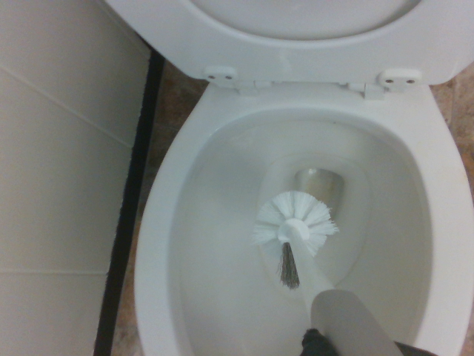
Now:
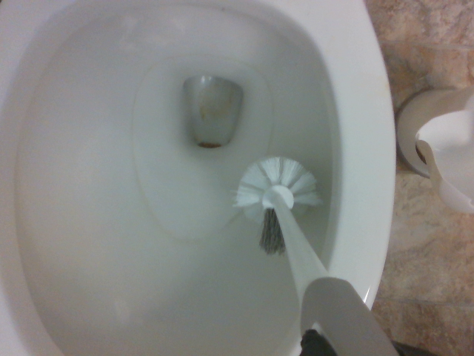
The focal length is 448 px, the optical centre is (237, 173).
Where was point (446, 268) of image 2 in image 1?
out of view
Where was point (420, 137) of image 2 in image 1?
out of view
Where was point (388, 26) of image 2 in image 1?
[473, 128]
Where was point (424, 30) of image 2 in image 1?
out of view
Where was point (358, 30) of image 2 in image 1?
[439, 134]
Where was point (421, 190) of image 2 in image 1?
out of view
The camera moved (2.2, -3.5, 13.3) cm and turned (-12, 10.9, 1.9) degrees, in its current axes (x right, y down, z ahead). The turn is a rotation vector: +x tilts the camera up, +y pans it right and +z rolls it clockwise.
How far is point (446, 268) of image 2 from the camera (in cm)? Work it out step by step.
In image 1: out of view, so can't triangulate
Depth by eye ~ 68.9 cm
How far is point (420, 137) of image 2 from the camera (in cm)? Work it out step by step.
In image 1: out of view, so can't triangulate
Depth by eye ~ 63.3 cm
